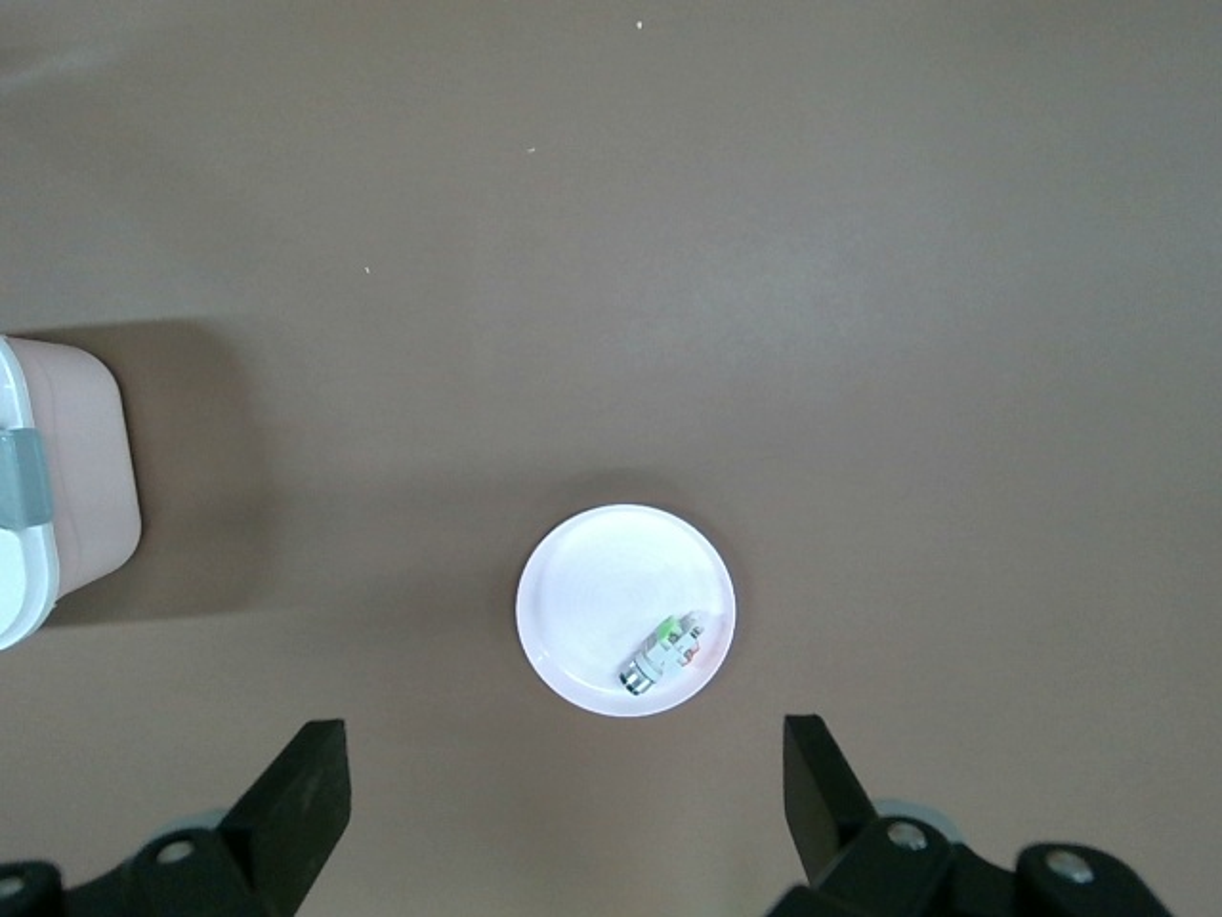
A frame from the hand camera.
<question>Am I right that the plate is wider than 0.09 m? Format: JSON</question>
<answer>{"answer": true}</answer>
